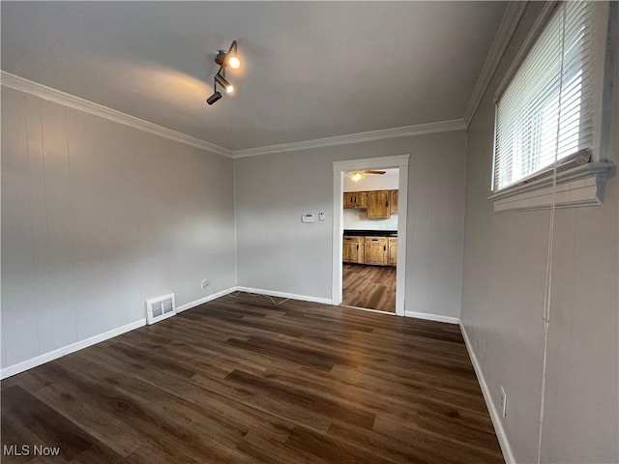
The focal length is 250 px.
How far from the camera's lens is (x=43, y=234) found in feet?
7.55

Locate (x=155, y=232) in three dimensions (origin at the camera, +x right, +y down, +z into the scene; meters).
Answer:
(-2.04, 0.01, 3.25)

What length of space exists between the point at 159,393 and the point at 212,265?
7.71 feet

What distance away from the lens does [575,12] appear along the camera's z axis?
0.81 metres

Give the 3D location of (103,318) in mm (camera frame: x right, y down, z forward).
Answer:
(-2324, 974, 2762)

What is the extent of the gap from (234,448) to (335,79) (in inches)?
109

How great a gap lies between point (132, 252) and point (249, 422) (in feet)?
8.05

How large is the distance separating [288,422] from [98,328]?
8.09 ft

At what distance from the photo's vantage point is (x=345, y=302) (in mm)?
3992

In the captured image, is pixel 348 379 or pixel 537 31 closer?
pixel 537 31

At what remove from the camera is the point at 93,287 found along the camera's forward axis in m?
2.67

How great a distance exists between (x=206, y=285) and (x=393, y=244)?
4753 mm

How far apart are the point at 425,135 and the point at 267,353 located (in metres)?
3.23

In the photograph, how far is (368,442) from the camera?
1.51 metres

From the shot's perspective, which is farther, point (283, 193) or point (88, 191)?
point (283, 193)

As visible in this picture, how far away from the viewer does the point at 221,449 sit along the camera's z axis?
1465mm

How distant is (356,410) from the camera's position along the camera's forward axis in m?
1.75

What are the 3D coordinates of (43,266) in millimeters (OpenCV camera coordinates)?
(-2509, 323, 2311)

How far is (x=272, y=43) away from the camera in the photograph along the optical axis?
5.48ft

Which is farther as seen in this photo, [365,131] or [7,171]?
[365,131]

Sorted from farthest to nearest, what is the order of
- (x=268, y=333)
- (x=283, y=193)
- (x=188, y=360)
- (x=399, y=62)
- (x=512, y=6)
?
(x=283, y=193)
(x=268, y=333)
(x=188, y=360)
(x=399, y=62)
(x=512, y=6)

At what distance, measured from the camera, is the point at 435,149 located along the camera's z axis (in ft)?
10.4

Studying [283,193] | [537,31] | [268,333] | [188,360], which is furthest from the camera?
[283,193]
